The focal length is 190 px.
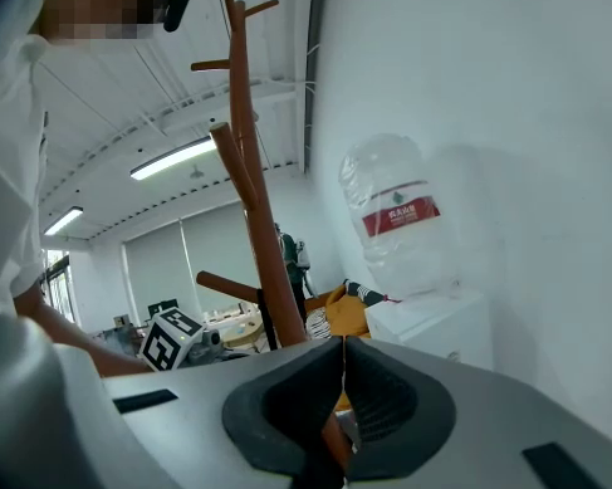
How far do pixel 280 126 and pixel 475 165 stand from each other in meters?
2.678

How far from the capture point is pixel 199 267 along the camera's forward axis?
3.541 metres

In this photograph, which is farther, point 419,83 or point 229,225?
point 229,225

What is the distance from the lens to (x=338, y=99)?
1182 mm

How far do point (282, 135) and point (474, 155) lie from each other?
9.279 feet

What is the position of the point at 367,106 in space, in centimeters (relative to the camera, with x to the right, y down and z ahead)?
(29.1, -72.3, 81.7)

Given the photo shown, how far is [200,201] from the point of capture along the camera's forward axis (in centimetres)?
359.1

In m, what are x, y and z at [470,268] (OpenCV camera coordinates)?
(0.476, 0.073, 0.424)

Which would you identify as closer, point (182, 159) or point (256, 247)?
point (256, 247)

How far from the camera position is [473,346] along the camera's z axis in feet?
1.097

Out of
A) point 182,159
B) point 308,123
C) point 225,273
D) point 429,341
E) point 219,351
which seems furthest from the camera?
point 225,273

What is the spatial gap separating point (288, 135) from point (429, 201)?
2823mm

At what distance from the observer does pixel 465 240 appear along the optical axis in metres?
0.428

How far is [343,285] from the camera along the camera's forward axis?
2.497 meters

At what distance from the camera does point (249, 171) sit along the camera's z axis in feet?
0.734

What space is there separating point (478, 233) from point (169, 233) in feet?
15.059

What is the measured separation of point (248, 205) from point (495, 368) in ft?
2.458

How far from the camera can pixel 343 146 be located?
1.371 metres

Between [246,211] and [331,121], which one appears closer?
[246,211]

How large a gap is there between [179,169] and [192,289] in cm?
217.8

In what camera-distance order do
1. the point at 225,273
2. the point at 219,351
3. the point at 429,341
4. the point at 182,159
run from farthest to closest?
the point at 225,273
the point at 182,159
the point at 429,341
the point at 219,351

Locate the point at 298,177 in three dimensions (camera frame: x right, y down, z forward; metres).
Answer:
(-0.168, -1.276, 3.566)

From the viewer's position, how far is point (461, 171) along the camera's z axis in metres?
0.387
